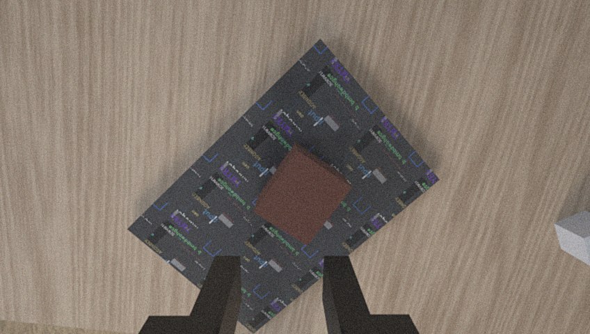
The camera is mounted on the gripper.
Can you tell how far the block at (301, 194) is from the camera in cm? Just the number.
21.7

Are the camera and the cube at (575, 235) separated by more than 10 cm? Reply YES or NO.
YES

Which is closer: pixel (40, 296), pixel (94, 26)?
pixel (94, 26)

